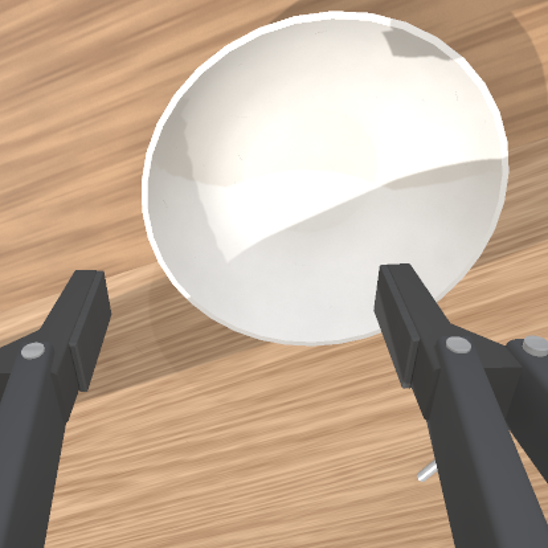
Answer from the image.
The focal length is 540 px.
### gripper to the bowl at pixel x=322, y=175: go left or go right?
Right.

### If the gripper were to line up with pixel x=478, y=170, would it shift left or right?
Right.

### How far in the gripper's pointing direction does the bowl at pixel x=322, y=175 lie beyond the fingertips? No need to be exact. Don't use digits.
Seventeen centimetres.

### Depth estimate for pixel x=478, y=170, please. No need to be exact. Don't use digits.
Twenty-seven centimetres.

